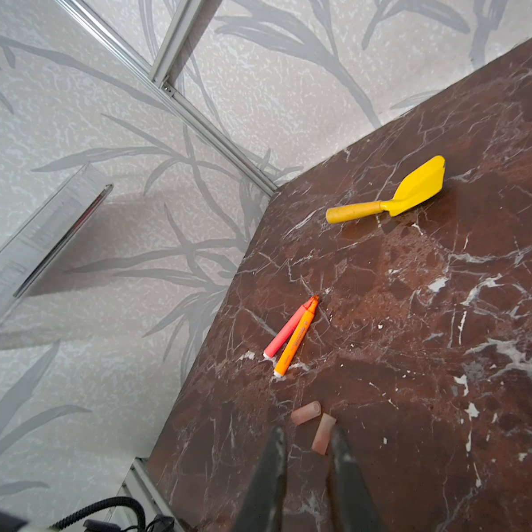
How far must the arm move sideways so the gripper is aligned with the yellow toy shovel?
0.167 m to the right

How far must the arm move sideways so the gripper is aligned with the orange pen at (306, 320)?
0.010 m to the right

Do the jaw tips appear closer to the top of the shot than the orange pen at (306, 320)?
no

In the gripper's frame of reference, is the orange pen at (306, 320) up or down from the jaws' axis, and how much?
0.177 m down

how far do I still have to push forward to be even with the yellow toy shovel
0.349 m

